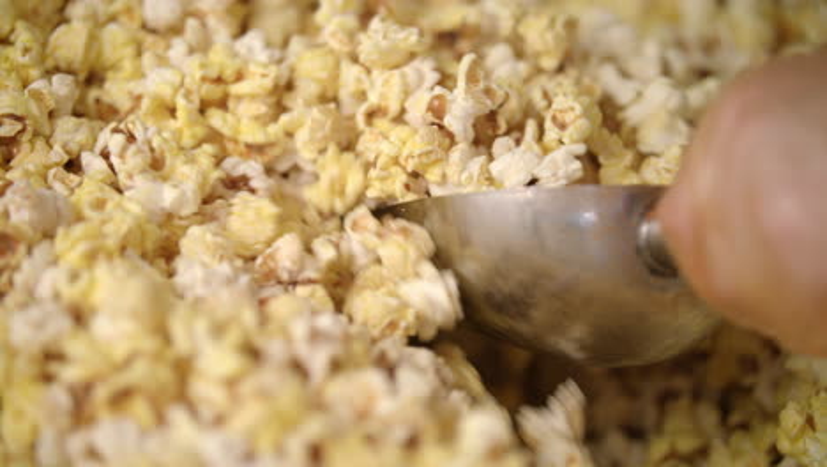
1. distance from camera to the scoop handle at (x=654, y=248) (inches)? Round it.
16
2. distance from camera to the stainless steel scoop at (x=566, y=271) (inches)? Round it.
17
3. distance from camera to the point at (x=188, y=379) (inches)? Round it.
15
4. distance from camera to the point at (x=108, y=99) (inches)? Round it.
19
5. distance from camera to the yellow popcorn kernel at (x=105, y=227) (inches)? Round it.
16
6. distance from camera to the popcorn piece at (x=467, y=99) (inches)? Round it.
18
